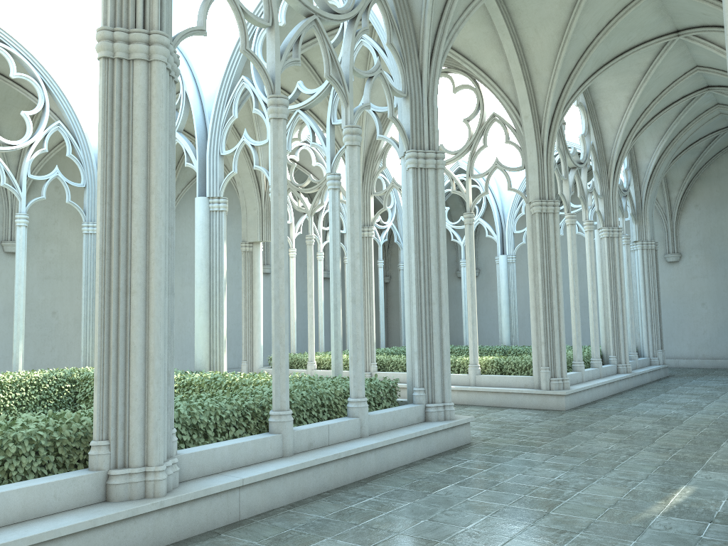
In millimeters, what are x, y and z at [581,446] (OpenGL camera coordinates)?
(2870, -2289, -8303)

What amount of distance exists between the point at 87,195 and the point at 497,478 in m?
11.1

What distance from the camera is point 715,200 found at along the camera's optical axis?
2208 centimetres

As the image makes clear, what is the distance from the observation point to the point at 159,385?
4927mm

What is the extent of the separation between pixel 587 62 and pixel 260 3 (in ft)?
21.5

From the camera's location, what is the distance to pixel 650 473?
6770 mm

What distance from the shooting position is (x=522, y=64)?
481 inches

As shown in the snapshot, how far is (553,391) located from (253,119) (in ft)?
32.4

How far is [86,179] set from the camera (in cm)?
1387

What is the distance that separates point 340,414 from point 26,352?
12474mm

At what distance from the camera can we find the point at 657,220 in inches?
913

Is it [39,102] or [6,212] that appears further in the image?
[6,212]

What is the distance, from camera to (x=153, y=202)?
503cm

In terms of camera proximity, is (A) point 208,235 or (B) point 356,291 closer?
(B) point 356,291

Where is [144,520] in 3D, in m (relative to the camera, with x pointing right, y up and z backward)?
(-1.62, -1.83, -4.66)

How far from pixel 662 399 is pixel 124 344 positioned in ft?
39.0

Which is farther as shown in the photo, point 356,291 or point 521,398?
point 521,398

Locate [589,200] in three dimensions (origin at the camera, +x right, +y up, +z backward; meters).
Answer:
(5.53, 1.78, -15.51)

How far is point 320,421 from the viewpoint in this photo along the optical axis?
7025 millimetres

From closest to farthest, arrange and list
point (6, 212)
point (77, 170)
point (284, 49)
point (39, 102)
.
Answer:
point (284, 49)
point (39, 102)
point (6, 212)
point (77, 170)

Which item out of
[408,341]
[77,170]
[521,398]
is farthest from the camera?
[77,170]

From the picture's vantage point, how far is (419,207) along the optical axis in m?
8.72

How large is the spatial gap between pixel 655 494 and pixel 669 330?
18721mm
